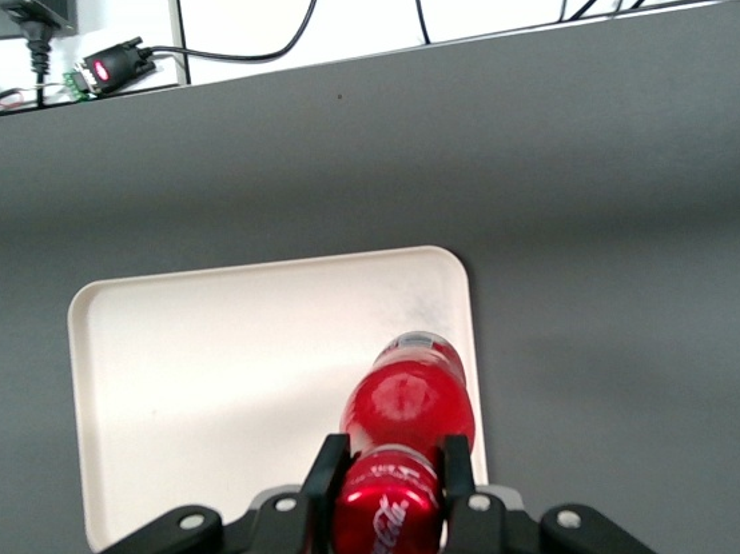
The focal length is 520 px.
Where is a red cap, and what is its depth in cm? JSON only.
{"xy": [386, 523], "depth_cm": 10.8}
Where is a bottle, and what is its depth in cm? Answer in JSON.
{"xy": [410, 401], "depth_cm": 15.8}
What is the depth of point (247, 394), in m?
0.465
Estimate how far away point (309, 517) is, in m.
0.109
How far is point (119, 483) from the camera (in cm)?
47.2
